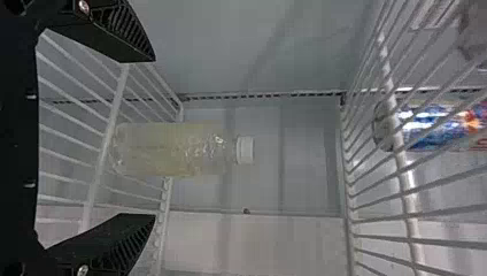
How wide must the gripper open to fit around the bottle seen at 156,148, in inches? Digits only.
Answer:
2.2
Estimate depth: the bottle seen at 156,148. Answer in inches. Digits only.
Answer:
10.0
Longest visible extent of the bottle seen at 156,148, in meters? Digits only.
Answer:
0.151
